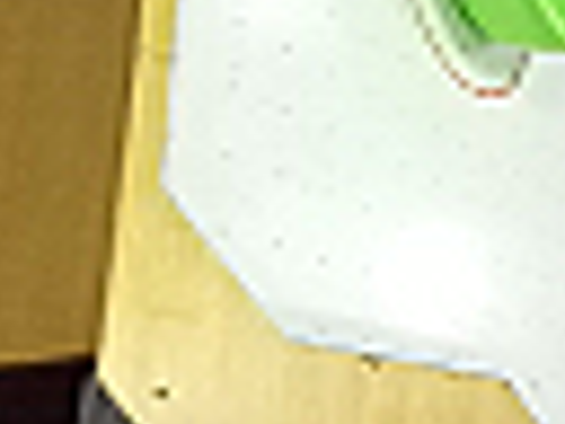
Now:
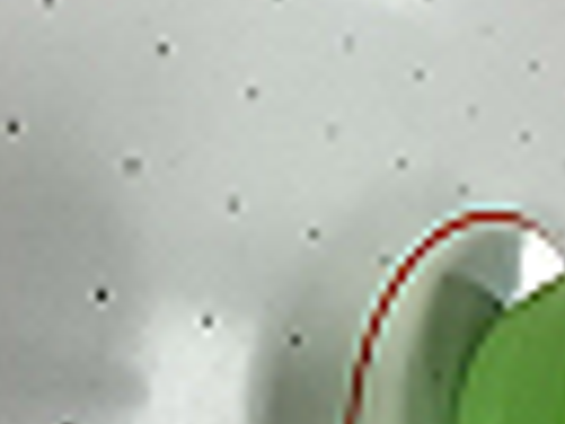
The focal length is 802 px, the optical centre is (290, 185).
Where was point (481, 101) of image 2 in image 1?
out of view
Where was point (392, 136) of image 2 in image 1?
out of view
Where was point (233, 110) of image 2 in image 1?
out of view
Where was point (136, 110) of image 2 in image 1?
out of view
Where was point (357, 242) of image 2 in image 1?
out of view
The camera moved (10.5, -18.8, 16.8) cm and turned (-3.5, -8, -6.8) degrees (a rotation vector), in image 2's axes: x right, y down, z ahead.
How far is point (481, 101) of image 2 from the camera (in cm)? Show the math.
In image 1: out of view, so can't triangulate
Depth ≈ 24.0 cm
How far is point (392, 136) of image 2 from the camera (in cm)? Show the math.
In image 1: out of view, so can't triangulate
Depth ≈ 21.4 cm
